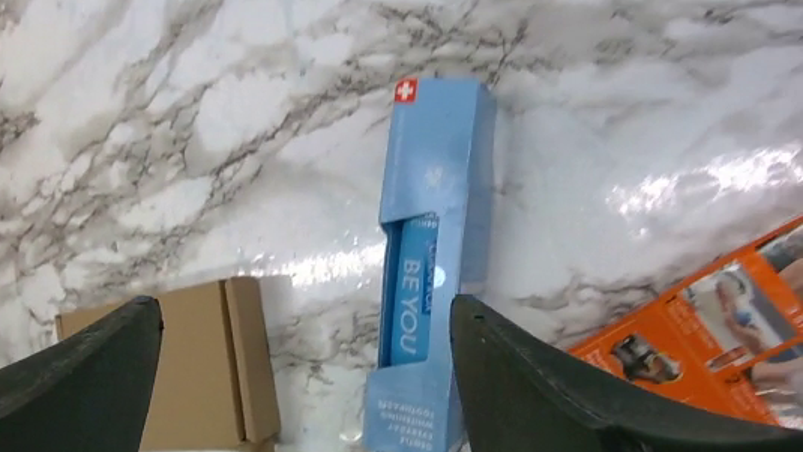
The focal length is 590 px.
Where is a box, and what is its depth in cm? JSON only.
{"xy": [213, 392], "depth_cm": 29.2}
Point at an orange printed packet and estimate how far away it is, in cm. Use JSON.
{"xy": [718, 344], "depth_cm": 20.1}
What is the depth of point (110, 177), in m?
0.377
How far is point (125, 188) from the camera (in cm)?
37.1
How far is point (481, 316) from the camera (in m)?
0.123
